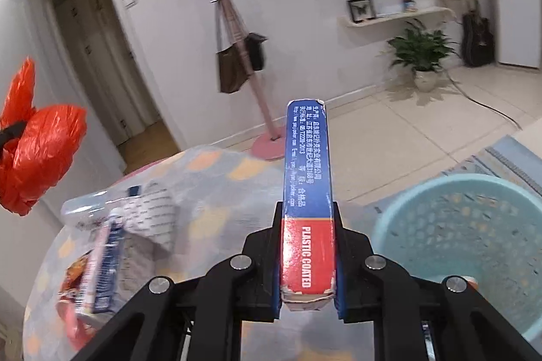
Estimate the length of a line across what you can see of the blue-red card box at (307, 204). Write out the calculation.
Physical size ≈ 1.9 cm
Opposite edges: (283, 205), (333, 204)
Apparent size = √((333 − 283)² + (205 − 204)²) = 50 px
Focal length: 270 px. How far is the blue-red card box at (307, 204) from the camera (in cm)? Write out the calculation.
Depth = focal length × physical size / apparent size = 270 × 1.9 / 50 = 10.3 cm
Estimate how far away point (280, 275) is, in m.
0.084
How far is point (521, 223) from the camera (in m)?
0.285
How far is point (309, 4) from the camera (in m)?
1.568
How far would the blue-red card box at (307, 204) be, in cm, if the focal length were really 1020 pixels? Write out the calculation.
Depth = focal length × physical size / apparent size = 1020 × 1.9 / 50 = 38.8 cm
